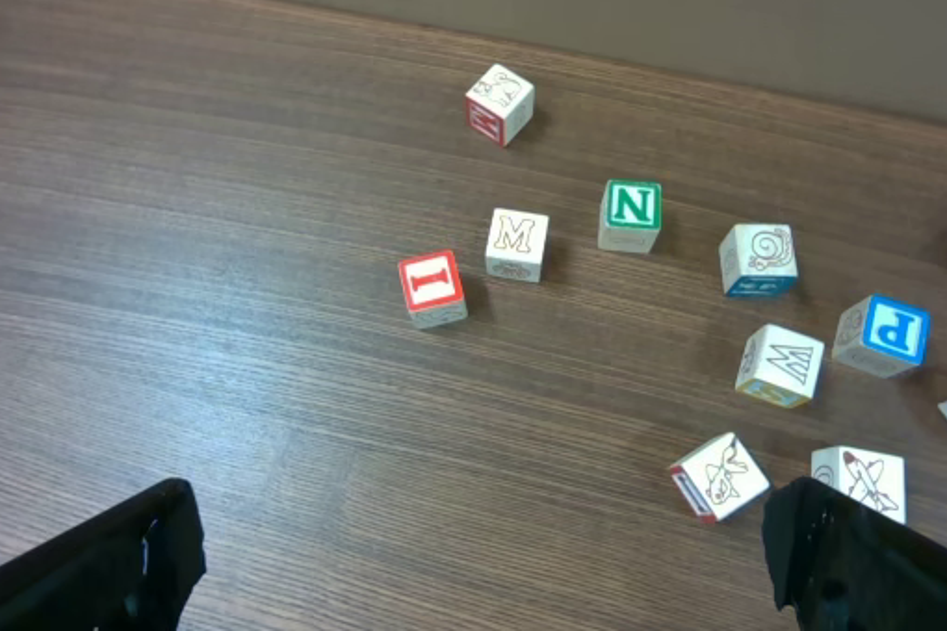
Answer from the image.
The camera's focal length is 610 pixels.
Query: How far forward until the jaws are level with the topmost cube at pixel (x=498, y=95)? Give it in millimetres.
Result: The topmost cube at pixel (x=498, y=95): 306 millimetres.
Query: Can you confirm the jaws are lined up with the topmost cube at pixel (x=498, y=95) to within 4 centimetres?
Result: Yes.
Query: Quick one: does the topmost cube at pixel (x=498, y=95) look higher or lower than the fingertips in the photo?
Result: In the photo, the topmost cube at pixel (x=498, y=95) appears higher than the fingertips.
